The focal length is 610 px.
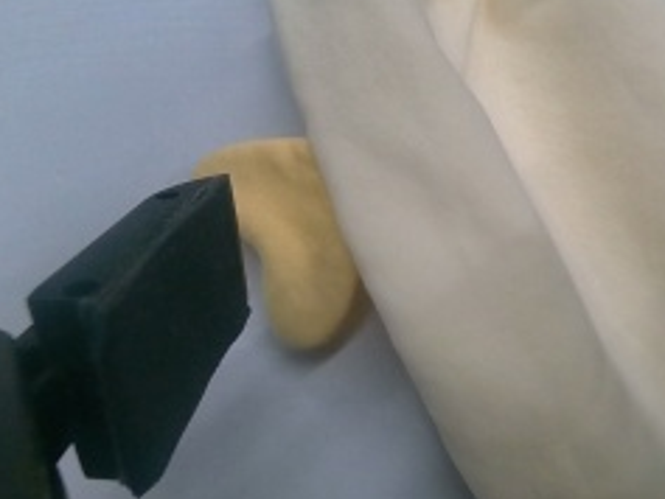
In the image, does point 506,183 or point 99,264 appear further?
point 506,183

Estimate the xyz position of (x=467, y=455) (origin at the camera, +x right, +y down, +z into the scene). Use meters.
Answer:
(0.025, 0.038, 0.108)

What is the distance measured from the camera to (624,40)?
0.427ft

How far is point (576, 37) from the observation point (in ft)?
0.452

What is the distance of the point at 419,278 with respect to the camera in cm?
11.4

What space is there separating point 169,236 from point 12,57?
4.23 inches

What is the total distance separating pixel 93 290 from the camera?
75mm

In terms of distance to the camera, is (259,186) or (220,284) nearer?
(220,284)

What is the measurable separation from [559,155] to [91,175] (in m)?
0.109

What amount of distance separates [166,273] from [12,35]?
11.6cm

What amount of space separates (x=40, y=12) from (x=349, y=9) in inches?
3.34

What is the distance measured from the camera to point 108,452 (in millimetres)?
76

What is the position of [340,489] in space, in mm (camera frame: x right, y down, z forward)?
(2, 48, 121)

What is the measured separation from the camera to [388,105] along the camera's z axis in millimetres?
126

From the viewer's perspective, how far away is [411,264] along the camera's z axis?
116mm

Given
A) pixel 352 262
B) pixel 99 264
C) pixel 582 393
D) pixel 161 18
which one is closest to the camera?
pixel 99 264

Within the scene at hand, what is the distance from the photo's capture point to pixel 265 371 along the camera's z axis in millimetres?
131
